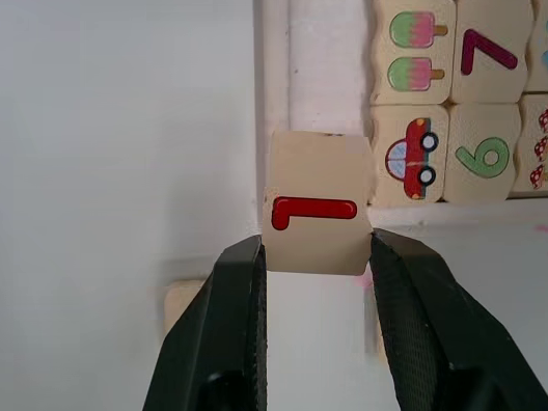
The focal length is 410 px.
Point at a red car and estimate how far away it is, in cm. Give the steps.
Location: (407, 157)
Edge pixels: (408, 196), (414, 119)
Apparent span = sqrt((414 - 408)^2 + (196 - 119)^2) = 77 px
True span: about 2.7 cm
Depth = focal length * true span / apparent span = 410 * 2.7 / 77 = 14.4 cm
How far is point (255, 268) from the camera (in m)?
0.081
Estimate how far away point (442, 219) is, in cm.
15.6
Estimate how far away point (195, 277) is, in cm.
14.7
